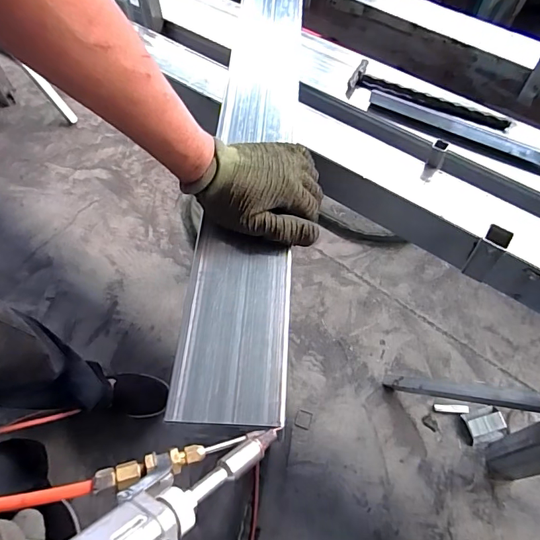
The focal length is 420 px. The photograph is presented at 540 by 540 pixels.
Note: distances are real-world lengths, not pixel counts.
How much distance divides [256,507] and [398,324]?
2.029 feet

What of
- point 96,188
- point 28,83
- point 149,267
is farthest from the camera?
point 28,83

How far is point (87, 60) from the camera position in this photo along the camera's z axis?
1.005 ft

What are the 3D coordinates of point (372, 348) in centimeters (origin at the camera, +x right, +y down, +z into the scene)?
(29.6, 22.6, 122.3)

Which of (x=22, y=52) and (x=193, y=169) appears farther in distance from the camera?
(x=193, y=169)

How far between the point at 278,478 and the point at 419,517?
1.124 feet

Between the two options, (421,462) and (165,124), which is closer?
(165,124)

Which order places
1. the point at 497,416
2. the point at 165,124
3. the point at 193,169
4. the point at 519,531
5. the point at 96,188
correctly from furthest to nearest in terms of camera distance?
1. the point at 96,188
2. the point at 497,416
3. the point at 519,531
4. the point at 193,169
5. the point at 165,124

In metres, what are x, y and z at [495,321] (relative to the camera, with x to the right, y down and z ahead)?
(0.675, 0.155, 1.252)

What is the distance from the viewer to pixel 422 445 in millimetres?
1090

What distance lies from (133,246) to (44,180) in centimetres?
45.2

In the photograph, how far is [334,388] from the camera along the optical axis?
1177mm

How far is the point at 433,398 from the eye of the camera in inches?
45.15

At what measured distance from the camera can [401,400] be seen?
1.151 metres

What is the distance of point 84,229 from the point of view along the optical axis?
56.76 inches

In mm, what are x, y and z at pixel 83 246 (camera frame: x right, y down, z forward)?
(-609, -78, 1410)

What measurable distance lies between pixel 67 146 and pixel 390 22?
4.281 feet

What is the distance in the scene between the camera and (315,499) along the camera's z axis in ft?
3.431

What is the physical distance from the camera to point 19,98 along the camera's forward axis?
5.752ft

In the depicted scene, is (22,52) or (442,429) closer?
(22,52)

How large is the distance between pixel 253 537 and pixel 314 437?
0.261m

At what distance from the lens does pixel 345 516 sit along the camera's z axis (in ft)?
3.366

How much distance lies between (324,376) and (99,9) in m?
1.056
